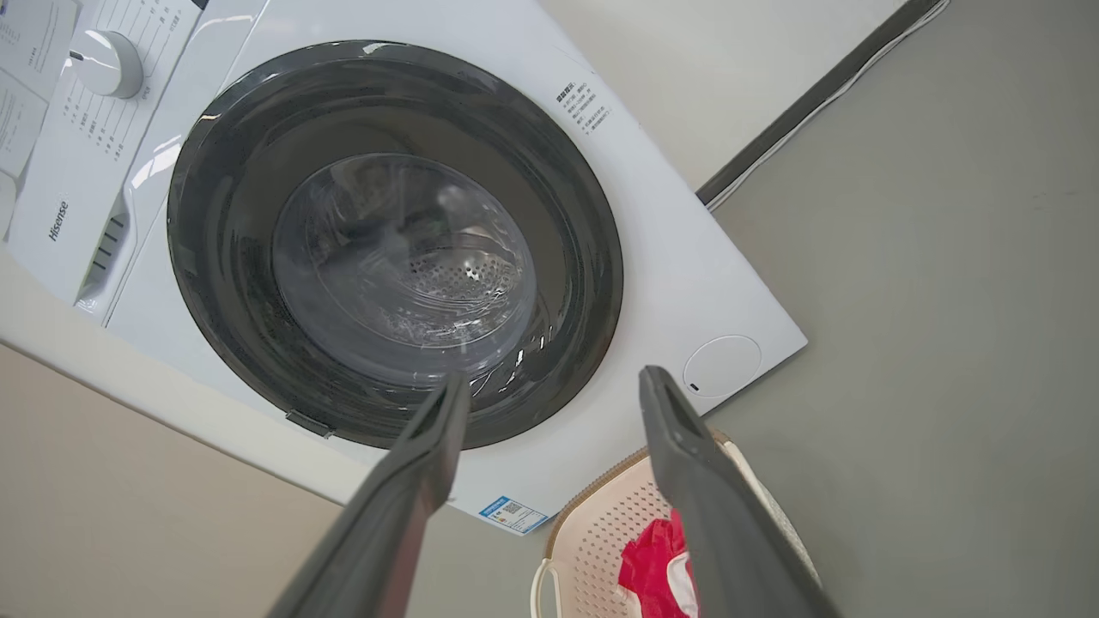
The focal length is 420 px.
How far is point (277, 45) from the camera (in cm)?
34.8
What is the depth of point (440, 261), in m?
0.509
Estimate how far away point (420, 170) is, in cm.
43.7
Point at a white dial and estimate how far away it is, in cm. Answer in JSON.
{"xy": [107, 62], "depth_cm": 34.6}
